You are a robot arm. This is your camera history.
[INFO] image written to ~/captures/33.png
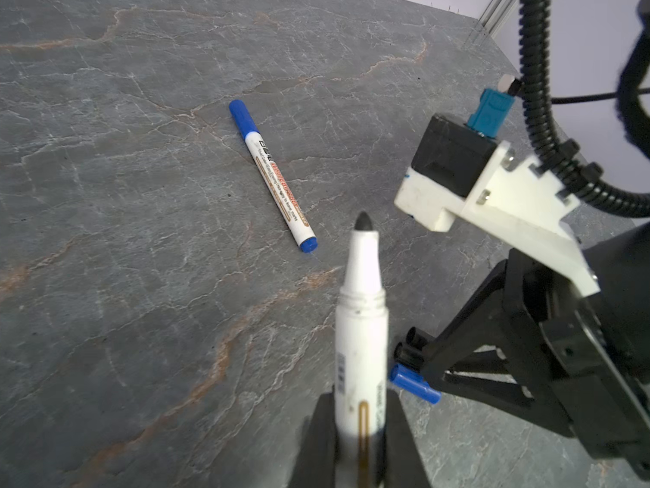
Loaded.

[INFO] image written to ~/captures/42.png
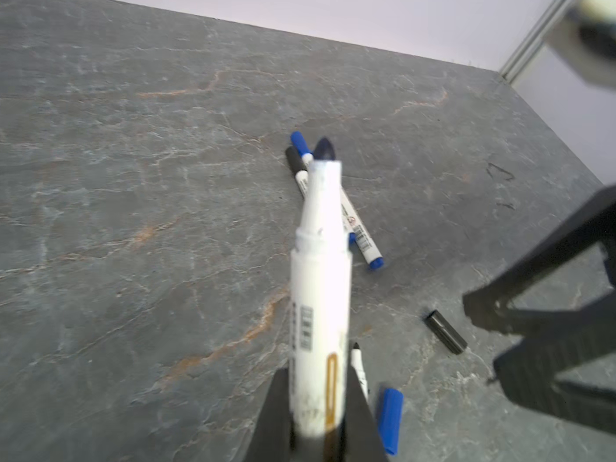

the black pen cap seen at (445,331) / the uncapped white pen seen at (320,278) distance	0.228 meters
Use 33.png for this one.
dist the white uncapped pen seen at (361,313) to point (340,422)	0.027 meters
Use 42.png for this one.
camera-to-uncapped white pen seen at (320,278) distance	0.062 meters
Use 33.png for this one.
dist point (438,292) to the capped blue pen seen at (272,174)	0.164 meters
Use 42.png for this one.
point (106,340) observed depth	0.190 meters
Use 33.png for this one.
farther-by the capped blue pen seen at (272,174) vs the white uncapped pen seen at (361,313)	0.162 meters
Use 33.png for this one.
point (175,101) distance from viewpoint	0.250 meters
